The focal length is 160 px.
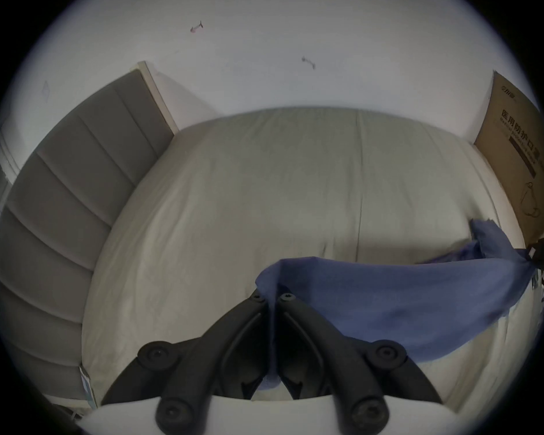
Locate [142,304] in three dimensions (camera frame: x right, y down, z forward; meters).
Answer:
(-0.238, 0.159, 0.211)

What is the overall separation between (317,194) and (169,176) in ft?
1.35

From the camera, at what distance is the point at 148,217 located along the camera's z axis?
1.099 feet

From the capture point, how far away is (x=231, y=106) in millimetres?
538

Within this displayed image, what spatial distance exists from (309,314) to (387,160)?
1.311 feet

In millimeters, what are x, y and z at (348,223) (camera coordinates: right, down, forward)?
(123, 9, 245)

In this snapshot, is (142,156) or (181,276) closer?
(181,276)

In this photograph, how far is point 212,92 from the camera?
48.2 cm

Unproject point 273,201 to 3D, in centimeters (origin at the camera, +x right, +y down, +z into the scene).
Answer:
(0.3, -3.0, 29.3)

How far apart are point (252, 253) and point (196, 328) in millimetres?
144

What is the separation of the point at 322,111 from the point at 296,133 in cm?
19.3

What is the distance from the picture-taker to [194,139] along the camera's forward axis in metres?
0.53

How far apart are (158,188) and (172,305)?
0.34m

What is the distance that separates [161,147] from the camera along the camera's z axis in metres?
0.54

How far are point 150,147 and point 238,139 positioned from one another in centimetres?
36.8

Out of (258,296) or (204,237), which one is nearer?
(258,296)

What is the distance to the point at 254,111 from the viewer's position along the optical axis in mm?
551

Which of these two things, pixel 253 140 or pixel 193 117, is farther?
pixel 193 117

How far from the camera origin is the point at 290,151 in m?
0.37

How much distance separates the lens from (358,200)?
0.27 m

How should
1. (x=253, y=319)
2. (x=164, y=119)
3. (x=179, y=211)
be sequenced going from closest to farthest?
(x=253, y=319), (x=179, y=211), (x=164, y=119)

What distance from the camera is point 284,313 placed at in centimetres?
7.8

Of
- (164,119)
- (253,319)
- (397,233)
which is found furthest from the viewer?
(164,119)
